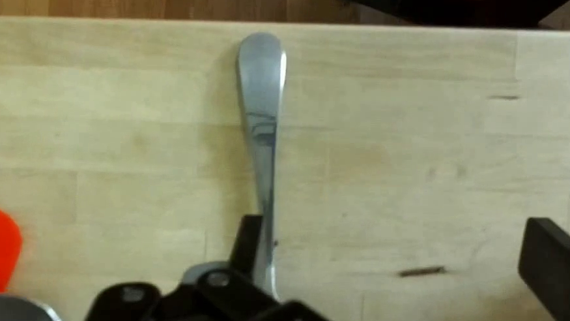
[request] Which is farther away in this picture, point (525, 68) or point (120, 4)?
[reply] point (120, 4)
[request] How far is point (58, 33) away from the silver utensil at (262, 84)?
[reply] 3.8 in
[request] Where along the depth axis is the silver utensil at (262, 84), counting from the camera?
[reply] 8.2 in
[request] What depth does the camera see point (75, 318) at?
[reply] 8.6 in
[request] Distance from point (232, 89) to point (75, 318)?
[reply] 5.0 in
[request] How far is point (421, 263) from where the picture was taken?
[reply] 8.1 in
[request] Estimate depth: point (360, 102).
[reply] 8.2 in
